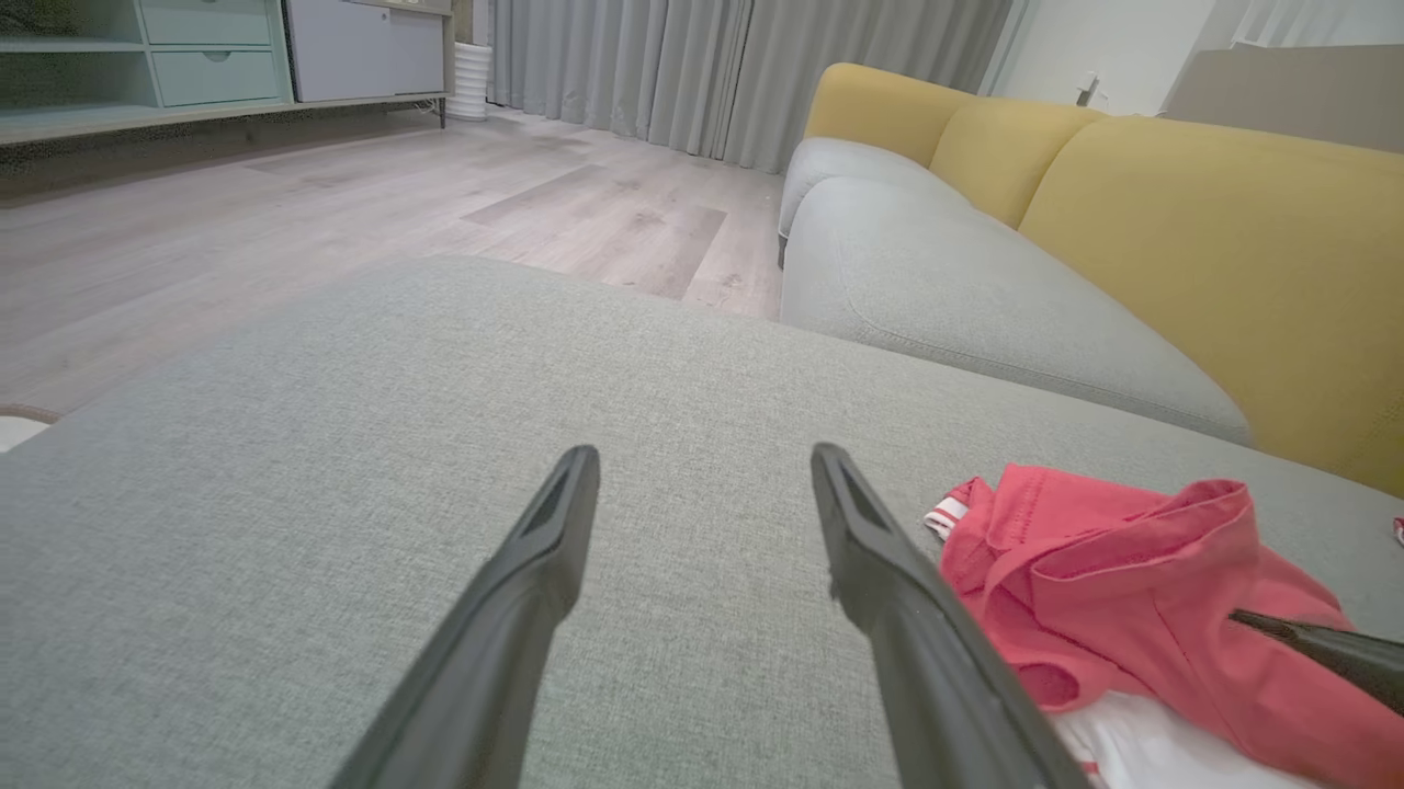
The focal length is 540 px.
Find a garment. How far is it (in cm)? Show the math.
Position in the image: (1097, 549)
Opposite edges: (1159, 703), (1214, 479)
Apparent size = sqrt((1214 - 1159)**2 + (703 - 479)**2) = 231 px
Physical size ~ 8.6 cm
Depth = focal length * physical size / apparent size = 540 * 8.6 / 231 = 20.1 cm
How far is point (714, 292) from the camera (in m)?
1.508
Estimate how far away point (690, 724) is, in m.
0.173
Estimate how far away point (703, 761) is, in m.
0.166
